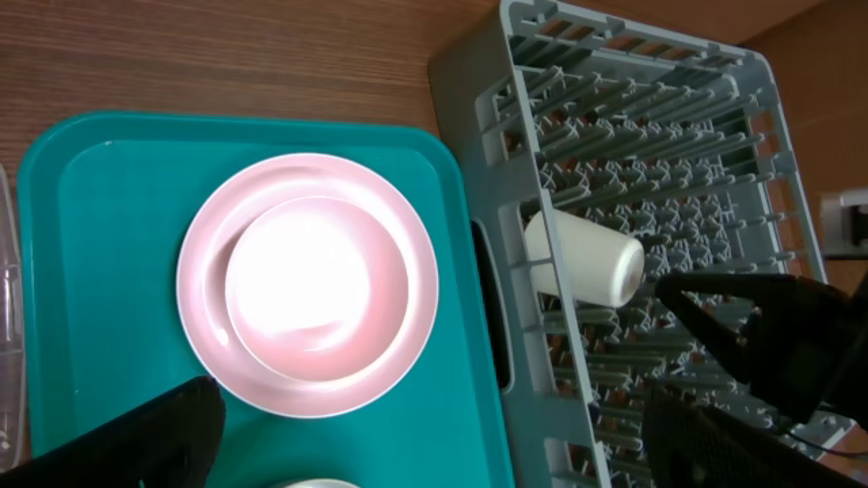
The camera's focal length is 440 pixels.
<question>distance camera the pale pink plate near (308, 312)</question>
<answer>roughly 317 mm</answer>
<question>Which way is the pale pink plate near (308, 312) from the fingertips, left or right, and how far?</question>
<answer>left by 91 mm</answer>
